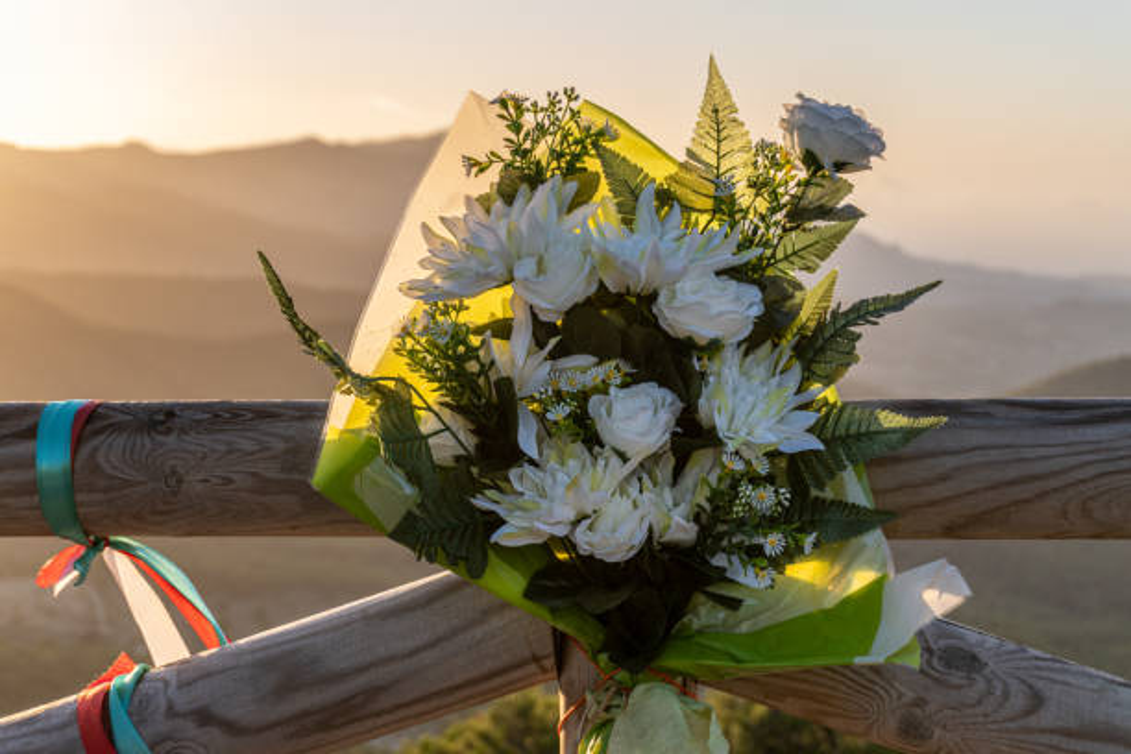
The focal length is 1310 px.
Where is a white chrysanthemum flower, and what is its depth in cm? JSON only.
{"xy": [498, 243], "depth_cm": 88.4}
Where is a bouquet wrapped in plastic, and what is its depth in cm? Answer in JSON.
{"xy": [636, 398], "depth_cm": 85.8}
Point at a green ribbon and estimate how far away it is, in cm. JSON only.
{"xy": [58, 472], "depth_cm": 119.6}
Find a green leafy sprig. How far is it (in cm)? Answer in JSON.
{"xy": [542, 145], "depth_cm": 98.1}
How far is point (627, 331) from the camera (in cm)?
89.8
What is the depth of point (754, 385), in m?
0.88
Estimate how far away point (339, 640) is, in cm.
117.5
